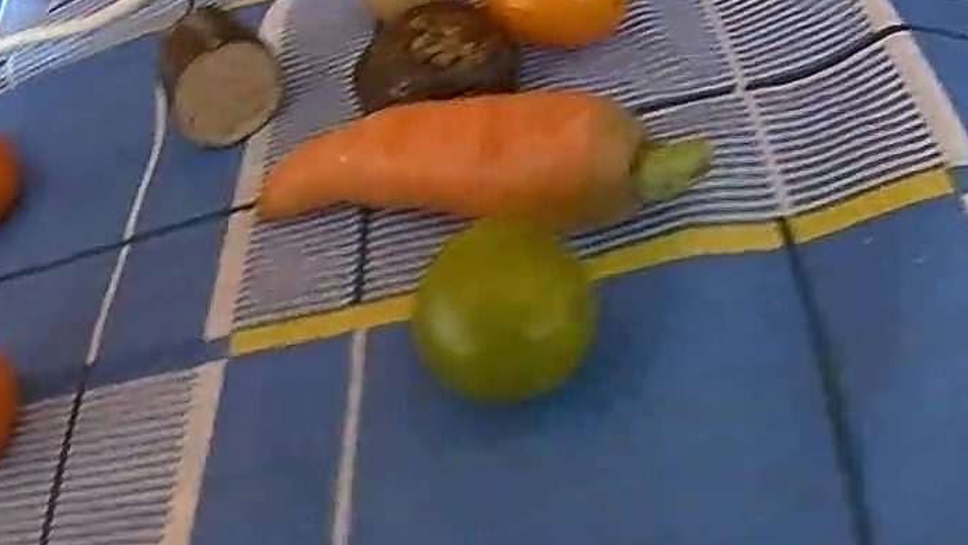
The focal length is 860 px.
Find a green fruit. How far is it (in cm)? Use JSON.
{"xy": [507, 304], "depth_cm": 14.6}
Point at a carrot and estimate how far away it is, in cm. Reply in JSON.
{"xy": [555, 159], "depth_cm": 16.0}
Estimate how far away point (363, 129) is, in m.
0.188
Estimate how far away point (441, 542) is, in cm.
15.0
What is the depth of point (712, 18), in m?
0.202
